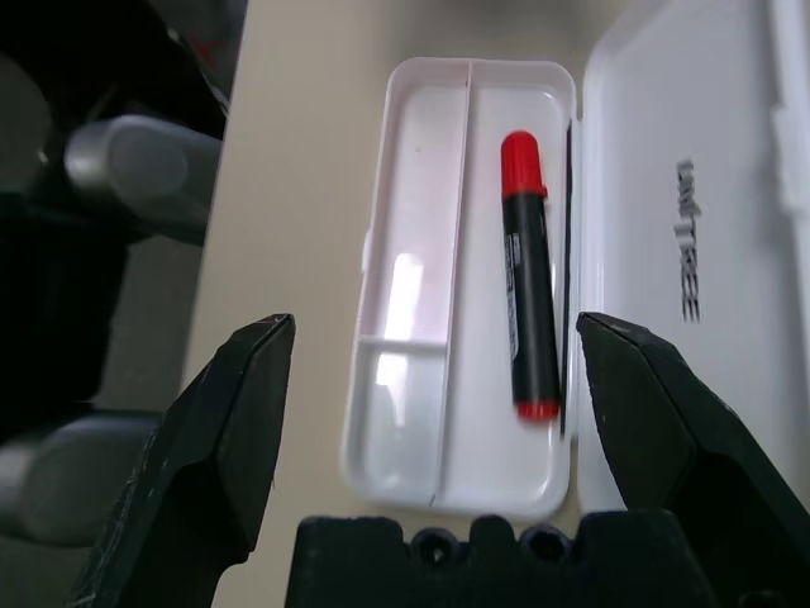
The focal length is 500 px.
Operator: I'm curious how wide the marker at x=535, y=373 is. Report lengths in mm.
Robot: ~17 mm
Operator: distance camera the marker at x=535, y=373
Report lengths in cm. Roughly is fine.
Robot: ~19 cm
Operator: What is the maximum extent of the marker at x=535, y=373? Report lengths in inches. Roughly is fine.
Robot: ~5 in
